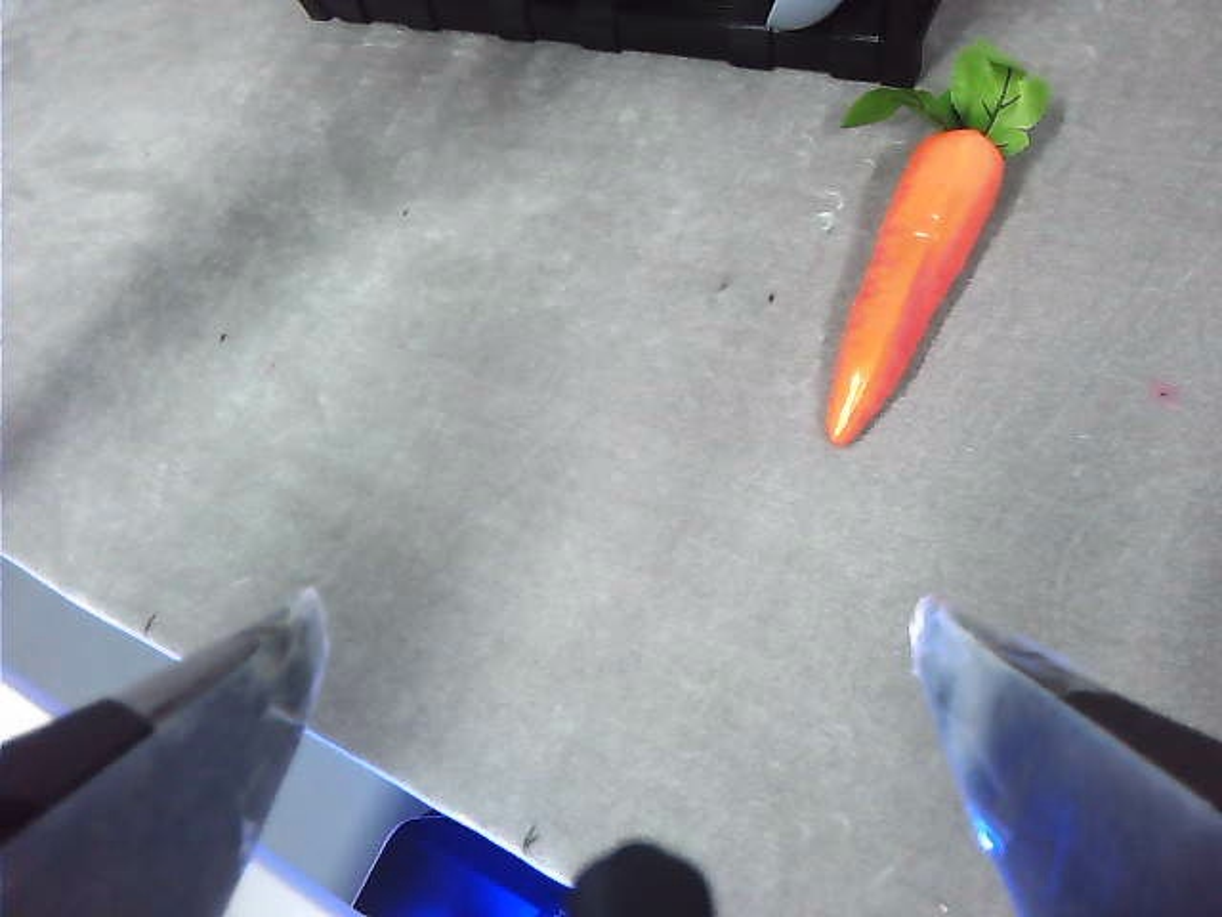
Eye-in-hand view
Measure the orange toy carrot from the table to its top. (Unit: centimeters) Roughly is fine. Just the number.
4
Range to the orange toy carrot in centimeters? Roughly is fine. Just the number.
35
